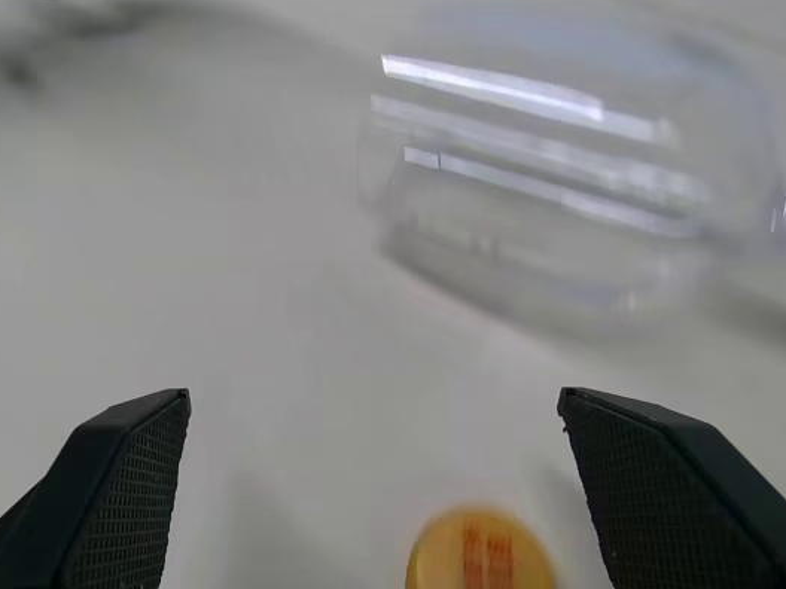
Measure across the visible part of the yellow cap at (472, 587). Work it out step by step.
Actual size ≈ 3.1 cm
Edge pixels: (407, 587), (554, 587)
Apparent size = 554 - 407 = 147 px
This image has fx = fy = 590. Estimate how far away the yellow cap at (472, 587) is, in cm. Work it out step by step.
Depth = focal length · actual size / apparent size = 590 · 3.1 / 147 = 12.4 cm
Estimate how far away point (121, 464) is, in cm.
7.1
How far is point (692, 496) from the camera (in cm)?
6.7
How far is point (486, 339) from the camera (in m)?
0.18
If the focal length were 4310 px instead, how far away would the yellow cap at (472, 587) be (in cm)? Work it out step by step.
Depth = focal length · actual size / apparent size = 4310 · 3.1 / 147 = 90.9 cm
